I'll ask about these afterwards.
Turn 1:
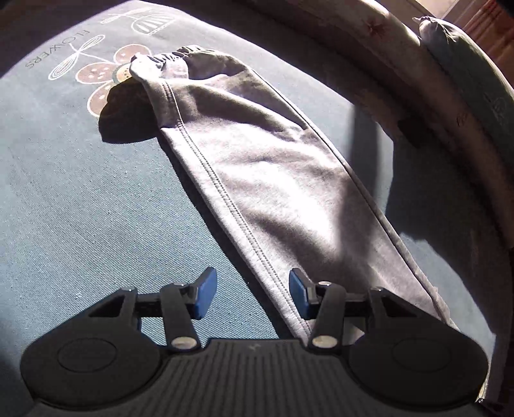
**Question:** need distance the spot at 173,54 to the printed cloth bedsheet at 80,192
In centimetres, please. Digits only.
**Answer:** 21.6

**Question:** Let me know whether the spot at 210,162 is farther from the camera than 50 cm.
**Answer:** no

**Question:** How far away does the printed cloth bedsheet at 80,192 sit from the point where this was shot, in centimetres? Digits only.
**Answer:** 17.2

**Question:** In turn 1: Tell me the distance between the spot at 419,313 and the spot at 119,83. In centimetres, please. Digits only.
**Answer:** 34.1

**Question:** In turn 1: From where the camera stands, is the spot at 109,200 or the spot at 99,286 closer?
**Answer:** spot at 99,286

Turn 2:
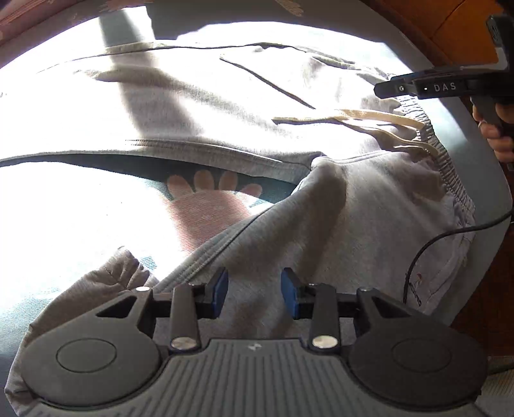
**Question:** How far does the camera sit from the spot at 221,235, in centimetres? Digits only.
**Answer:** 20.2

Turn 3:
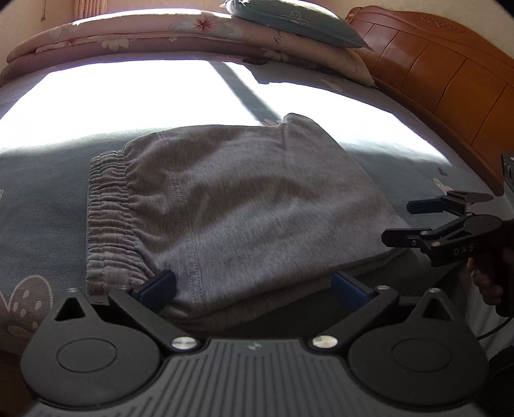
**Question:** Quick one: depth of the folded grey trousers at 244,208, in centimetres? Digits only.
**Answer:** 19.1

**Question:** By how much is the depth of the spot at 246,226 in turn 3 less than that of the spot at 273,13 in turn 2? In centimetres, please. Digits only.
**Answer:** 19.2

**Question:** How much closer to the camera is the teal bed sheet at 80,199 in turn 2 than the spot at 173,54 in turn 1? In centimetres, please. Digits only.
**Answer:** 6.7

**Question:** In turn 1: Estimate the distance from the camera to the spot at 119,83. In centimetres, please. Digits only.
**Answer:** 22.8

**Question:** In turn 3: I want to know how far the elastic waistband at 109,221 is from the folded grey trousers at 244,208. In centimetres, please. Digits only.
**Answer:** 10.4

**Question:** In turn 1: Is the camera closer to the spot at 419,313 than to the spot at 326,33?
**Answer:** yes

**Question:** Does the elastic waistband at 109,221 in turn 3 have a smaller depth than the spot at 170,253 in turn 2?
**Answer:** yes

